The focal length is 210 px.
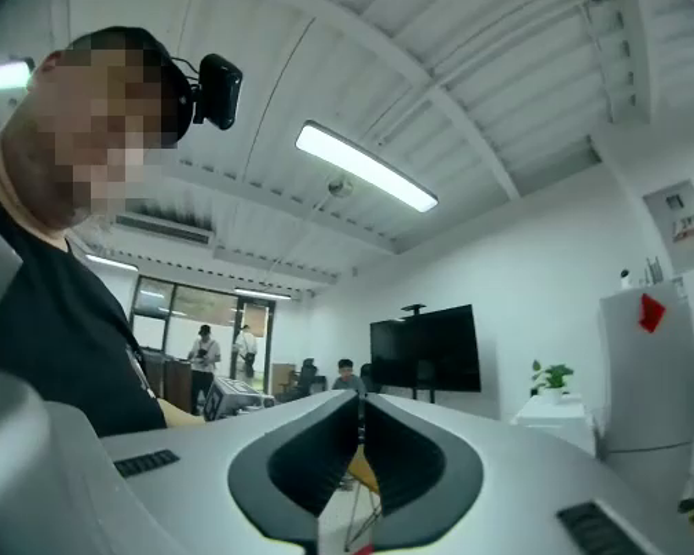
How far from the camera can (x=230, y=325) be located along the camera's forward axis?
448.9cm

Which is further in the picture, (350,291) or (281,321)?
(281,321)

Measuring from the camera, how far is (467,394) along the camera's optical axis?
61.26 inches

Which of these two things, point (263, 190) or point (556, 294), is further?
point (263, 190)

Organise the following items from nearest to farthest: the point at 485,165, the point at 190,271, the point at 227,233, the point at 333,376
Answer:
the point at 485,165 → the point at 227,233 → the point at 333,376 → the point at 190,271

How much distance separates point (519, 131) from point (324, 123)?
1.52 m

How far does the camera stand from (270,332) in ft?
15.56

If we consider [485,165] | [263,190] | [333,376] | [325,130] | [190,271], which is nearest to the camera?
[325,130]

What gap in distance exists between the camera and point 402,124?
133.3 centimetres

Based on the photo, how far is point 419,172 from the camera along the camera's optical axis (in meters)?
1.75

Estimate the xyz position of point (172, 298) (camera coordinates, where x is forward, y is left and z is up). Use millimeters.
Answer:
(3993, 3938, -401)

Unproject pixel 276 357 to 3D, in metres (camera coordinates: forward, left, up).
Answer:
(4.524, 1.666, -1.823)

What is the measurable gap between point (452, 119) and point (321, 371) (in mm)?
4379

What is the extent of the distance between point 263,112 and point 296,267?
287.0 cm

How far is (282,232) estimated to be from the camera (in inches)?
111.88

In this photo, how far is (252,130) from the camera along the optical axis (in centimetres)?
141.8

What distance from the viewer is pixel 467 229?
2.01 m

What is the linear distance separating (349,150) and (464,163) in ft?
3.62

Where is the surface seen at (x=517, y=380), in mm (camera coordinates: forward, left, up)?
(1226, -1348, -815)

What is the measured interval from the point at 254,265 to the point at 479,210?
11.435 feet

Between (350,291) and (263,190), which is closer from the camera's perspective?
(263,190)

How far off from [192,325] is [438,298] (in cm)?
496.9

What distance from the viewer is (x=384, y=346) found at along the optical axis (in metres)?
2.10
